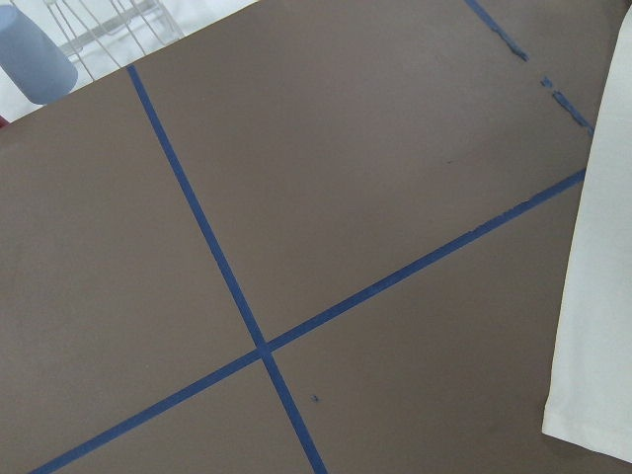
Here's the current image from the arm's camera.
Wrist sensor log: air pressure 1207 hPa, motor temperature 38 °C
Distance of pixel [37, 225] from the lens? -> The z-distance from the camera to pixel [37, 225] is 51.0 centimeters.
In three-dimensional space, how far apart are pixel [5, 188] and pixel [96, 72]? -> The segment joining pixel [5, 188] and pixel [96, 72] has a length of 25.3 centimeters.
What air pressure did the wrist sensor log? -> 1207 hPa
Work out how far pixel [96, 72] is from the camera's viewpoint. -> The estimated depth of pixel [96, 72] from the camera is 69.4 centimeters.
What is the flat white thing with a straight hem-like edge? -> A piece of white cloth
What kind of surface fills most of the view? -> It is a flat, plain brown surface, like a tabletop.
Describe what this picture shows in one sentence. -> A brown surface marked with crossing blue lines, with a white cloth-like item along the right and a blue-grey object and thin pale wires at the top left.
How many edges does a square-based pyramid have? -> Eight
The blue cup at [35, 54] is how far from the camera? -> In this image, the depth of the blue cup at [35, 54] is roughly 60.0 centimeters.
